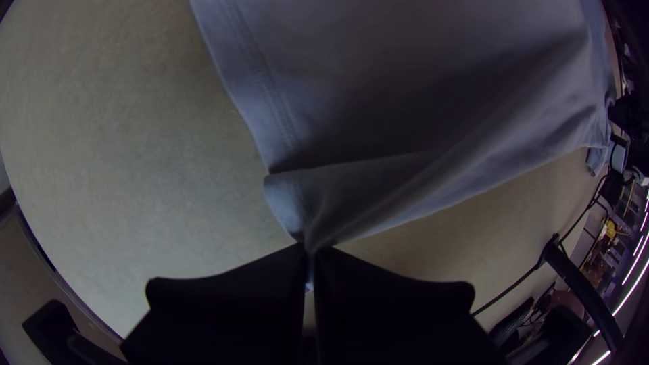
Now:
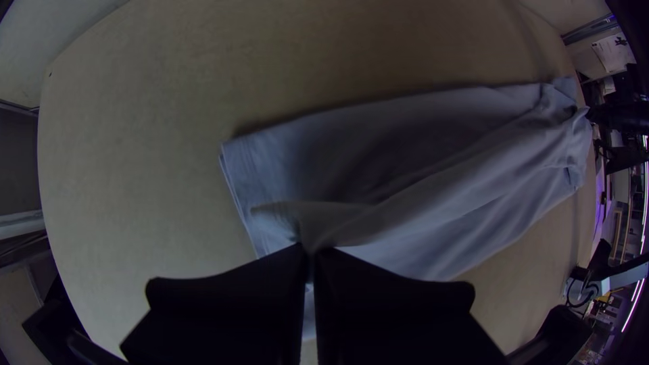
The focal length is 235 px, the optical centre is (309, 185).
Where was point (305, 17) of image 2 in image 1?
out of view
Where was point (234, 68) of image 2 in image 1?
out of view
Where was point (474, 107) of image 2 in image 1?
out of view
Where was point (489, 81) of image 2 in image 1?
out of view
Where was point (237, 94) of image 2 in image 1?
out of view
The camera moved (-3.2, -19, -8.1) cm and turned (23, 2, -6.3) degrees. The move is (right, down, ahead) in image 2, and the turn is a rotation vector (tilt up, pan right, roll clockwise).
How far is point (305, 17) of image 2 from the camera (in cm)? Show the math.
In image 1: out of view, so can't triangulate
Depth by eye: about 18.5 cm
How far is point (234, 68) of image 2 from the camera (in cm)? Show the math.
In image 1: out of view, so can't triangulate
Depth by eye: about 17.9 cm
